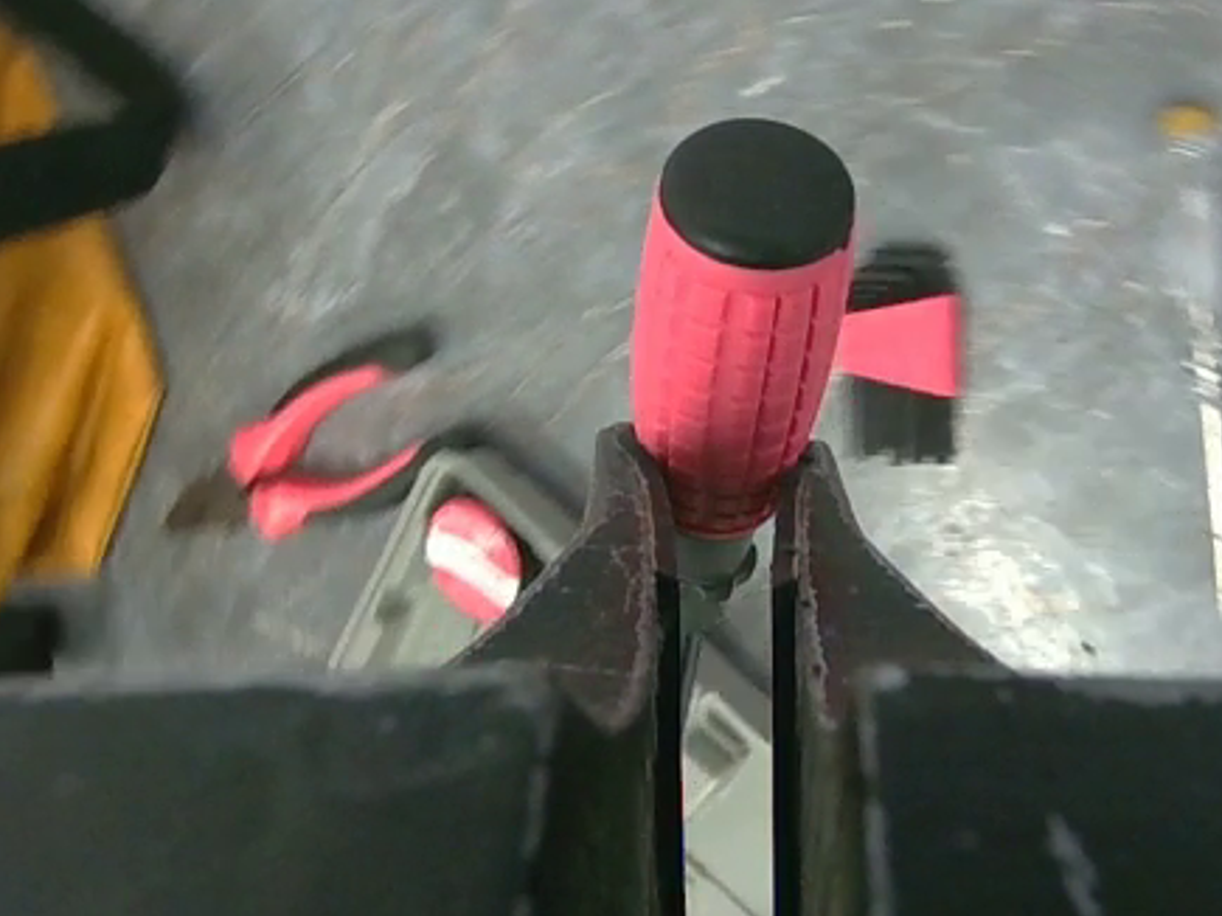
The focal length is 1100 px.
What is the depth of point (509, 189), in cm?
37.3
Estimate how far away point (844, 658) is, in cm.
7.8
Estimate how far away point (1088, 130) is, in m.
0.29
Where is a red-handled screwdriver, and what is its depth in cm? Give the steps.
Location: (740, 318)
Edges: (633, 309), (834, 349)
Apparent size = √((834 − 633)² + (349 − 309)²) = 205 px
Real size ≈ 2.2 cm
Distance from the camera = focal length × real size / apparent size = 1100 × 2.2 / 205 = 11.8 cm
